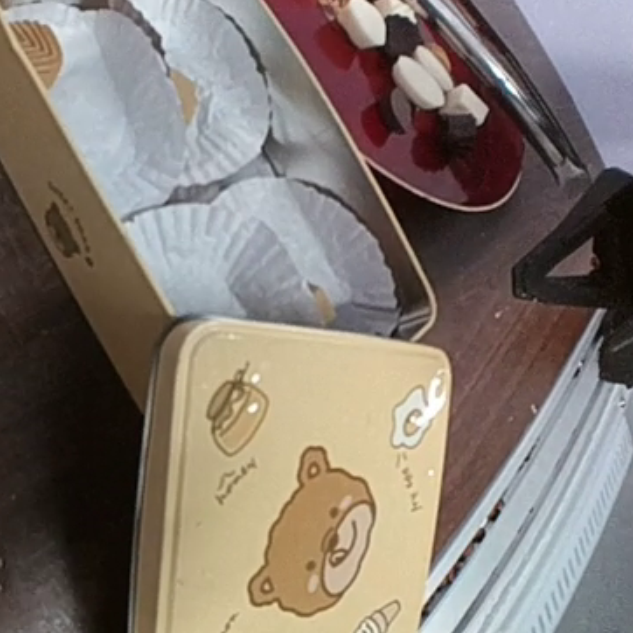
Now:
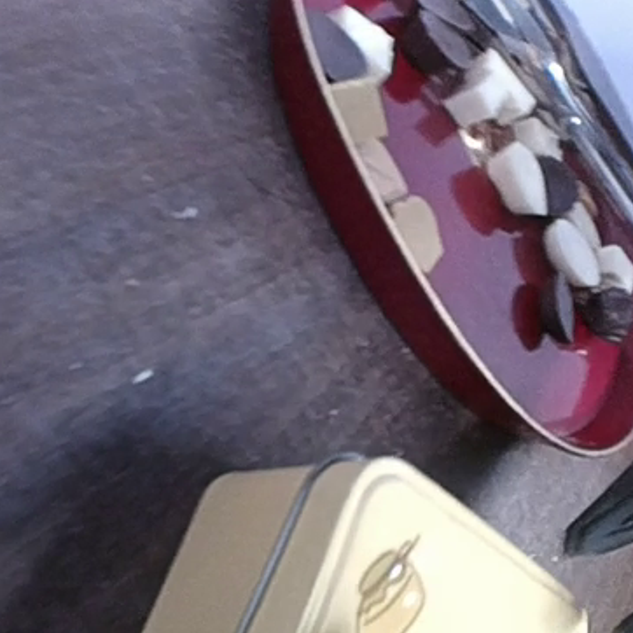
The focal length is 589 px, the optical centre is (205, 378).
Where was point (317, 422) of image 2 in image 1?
hidden
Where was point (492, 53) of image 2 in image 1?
out of view
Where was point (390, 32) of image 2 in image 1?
out of view
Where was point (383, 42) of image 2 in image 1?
out of view
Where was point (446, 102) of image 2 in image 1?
out of view
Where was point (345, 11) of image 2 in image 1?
out of view
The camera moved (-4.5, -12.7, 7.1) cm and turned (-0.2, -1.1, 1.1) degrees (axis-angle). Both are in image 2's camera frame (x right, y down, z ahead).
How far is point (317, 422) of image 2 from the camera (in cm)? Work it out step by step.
Same point in image 1: hidden, so can't triangulate
Depth: about 16.6 cm
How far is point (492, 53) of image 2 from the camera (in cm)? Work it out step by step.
Same point in image 1: out of view, so can't triangulate
Depth: about 23.5 cm
